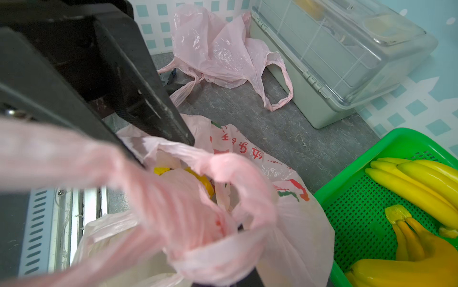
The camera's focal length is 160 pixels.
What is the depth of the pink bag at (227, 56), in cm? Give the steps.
Real size ≈ 30.4 cm
Opposite edges: (173, 54), (283, 60)
Size in pixels = √((283 − 173)² + (60 − 54)²) = 110 px
Distance from the camera = focal length × real size ÷ size in pixels = 160 × 30.4 ÷ 110 = 44.2 cm
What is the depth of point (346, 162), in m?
0.421
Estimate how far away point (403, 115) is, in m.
0.449
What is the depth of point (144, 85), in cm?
8.9
